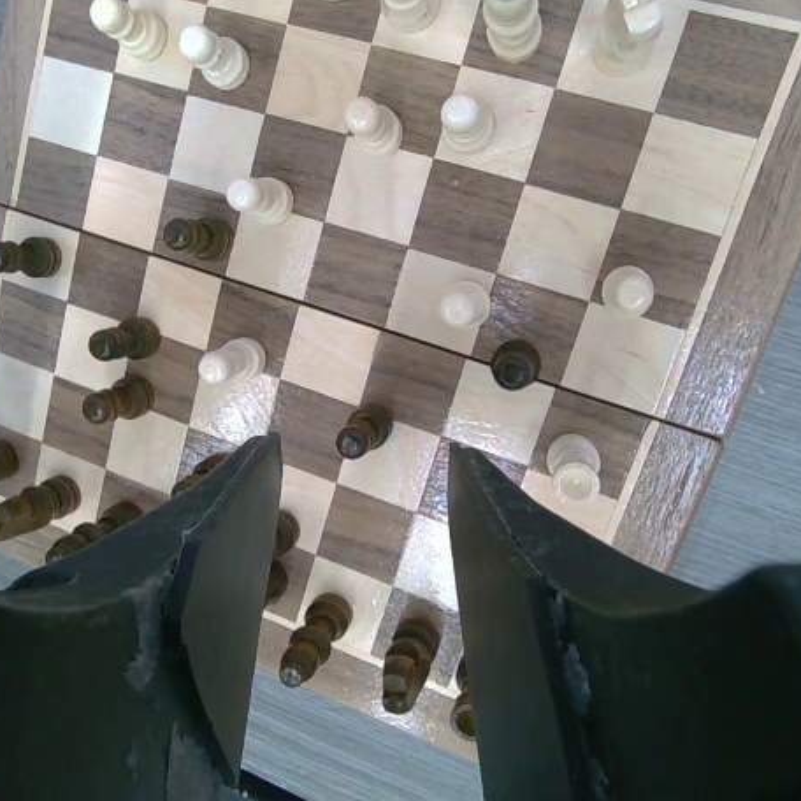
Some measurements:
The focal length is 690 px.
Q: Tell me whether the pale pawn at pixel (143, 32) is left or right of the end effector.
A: left
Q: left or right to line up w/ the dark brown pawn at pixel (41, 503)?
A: left
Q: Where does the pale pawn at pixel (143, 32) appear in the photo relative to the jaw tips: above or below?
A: above
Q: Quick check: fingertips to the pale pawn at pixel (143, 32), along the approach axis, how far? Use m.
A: 0.15
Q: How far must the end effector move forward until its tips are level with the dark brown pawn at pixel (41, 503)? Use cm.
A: 5
